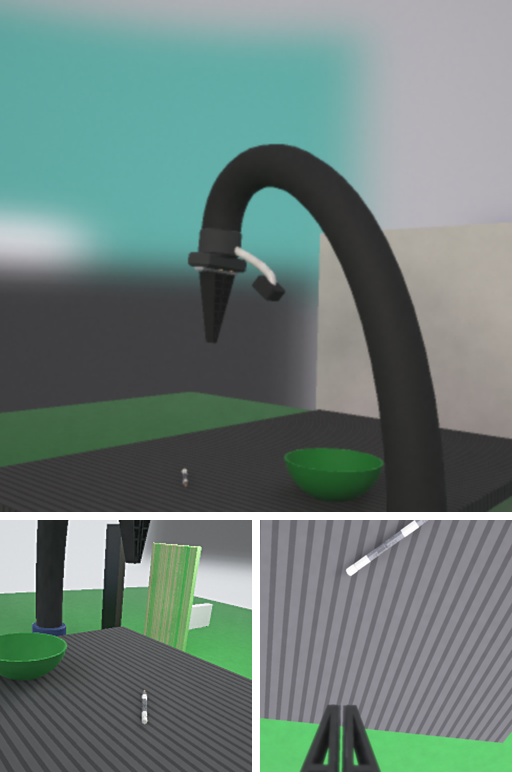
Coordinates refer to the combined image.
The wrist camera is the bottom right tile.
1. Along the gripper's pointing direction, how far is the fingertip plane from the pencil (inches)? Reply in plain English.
About 8.6 in, forward only.
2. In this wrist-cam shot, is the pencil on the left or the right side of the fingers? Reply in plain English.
Right, that's it.
